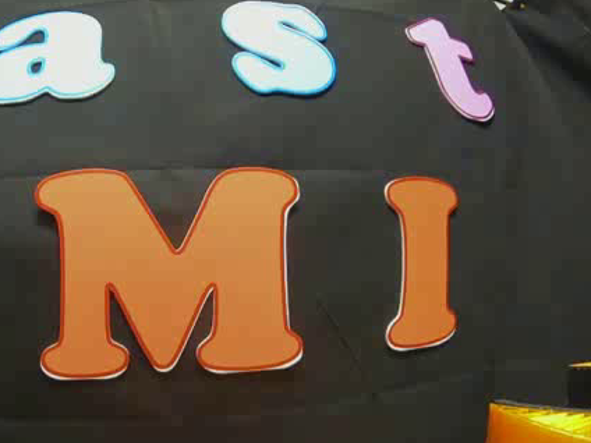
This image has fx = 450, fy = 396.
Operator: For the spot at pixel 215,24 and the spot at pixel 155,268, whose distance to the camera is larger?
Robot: spot at pixel 215,24
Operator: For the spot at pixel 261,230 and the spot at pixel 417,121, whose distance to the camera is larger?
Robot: spot at pixel 417,121
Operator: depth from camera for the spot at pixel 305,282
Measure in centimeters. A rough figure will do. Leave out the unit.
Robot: 65
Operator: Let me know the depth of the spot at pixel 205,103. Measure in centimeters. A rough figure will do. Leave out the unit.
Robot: 64
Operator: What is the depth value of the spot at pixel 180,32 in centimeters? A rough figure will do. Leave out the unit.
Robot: 66
